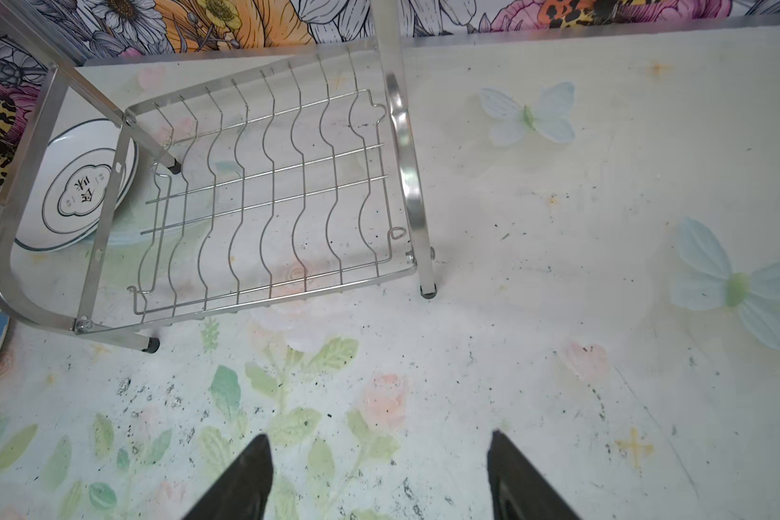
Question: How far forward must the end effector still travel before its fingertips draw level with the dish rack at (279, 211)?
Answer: 30.9 cm

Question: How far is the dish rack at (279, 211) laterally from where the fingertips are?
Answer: 11.5 cm left

